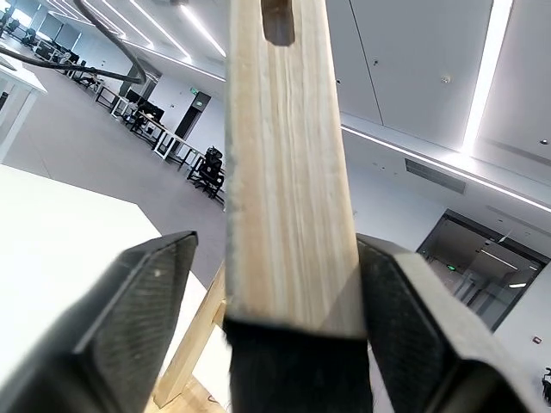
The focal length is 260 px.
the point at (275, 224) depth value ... 8.1 centimetres.
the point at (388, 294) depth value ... 6.7 centimetres.
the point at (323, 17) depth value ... 10.8 centimetres.
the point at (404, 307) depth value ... 6.1 centimetres.
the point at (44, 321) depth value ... 30.0 centimetres.
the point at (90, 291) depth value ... 5.9 centimetres.
